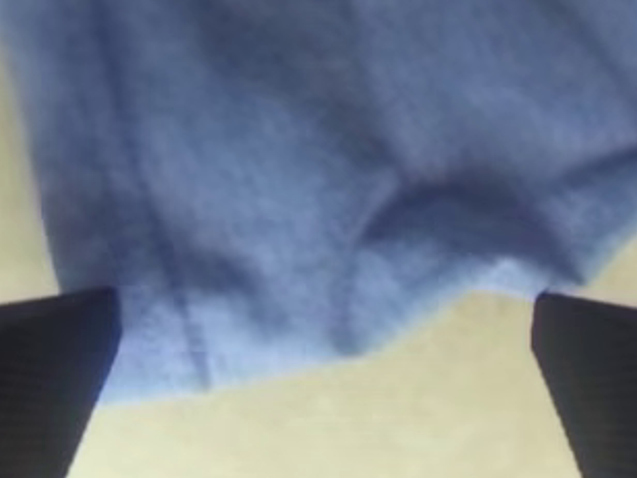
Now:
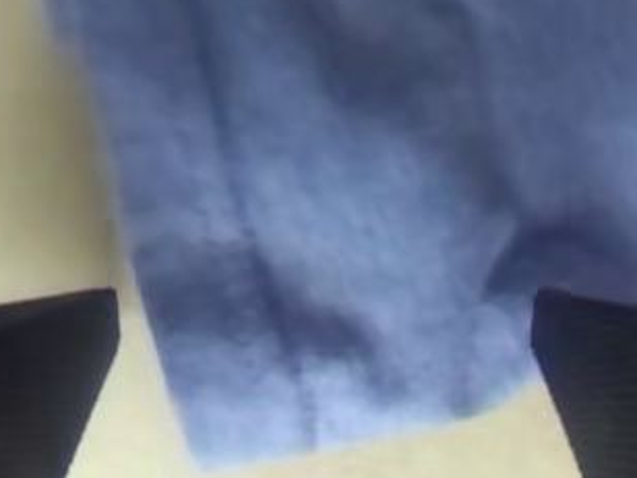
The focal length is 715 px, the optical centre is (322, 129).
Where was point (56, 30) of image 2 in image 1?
out of view
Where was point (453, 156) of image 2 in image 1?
[333, 118]
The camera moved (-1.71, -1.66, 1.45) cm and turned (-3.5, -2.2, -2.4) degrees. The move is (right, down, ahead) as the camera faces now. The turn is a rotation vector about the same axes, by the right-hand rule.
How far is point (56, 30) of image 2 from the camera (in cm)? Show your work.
In image 1: out of view, so can't triangulate
Depth: about 13.0 cm
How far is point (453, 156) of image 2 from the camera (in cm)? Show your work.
In image 1: (333, 118)
Lens distortion: small
Without the rotation = (333, 118) rotated by (3.5, 2.2, 2.4) degrees = (362, 75)
Shift in x = 362 - 453 = -91 px
Pixels from centre = 362 - 322 = 40 px
Depth = (focal length * move right - pixels from centre * move ahead) / shift = (715 * (-1.71) - 40 * 1.45) / (-91) = (-1222.65 - 58) / (-91) = -1280.65 / (-91) = 14.1 cm
